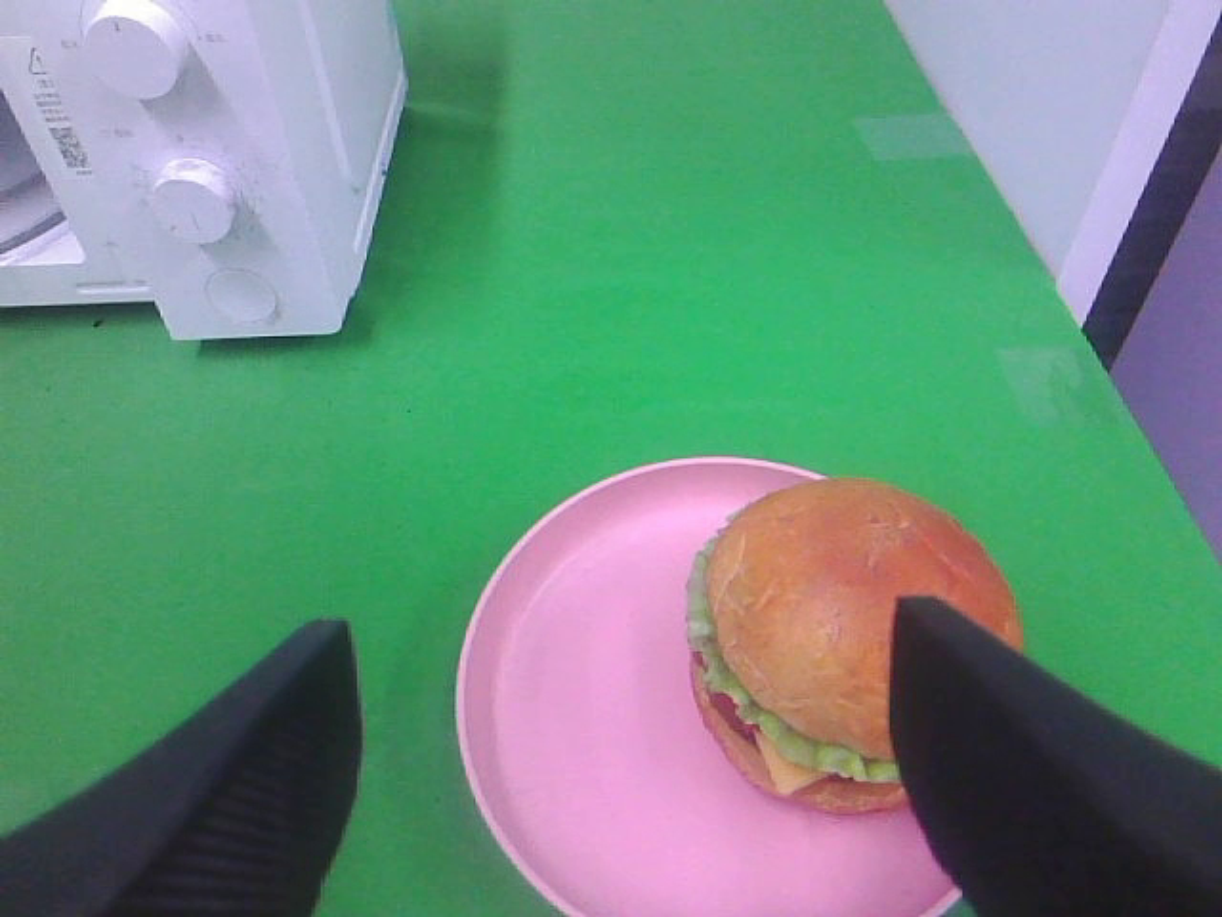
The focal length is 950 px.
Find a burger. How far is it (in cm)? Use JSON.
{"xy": [850, 640], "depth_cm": 30.2}
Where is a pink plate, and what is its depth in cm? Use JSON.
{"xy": [575, 726], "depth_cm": 38.2}
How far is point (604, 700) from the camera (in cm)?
39.0
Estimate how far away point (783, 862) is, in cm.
34.8
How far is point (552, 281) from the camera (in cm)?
57.2
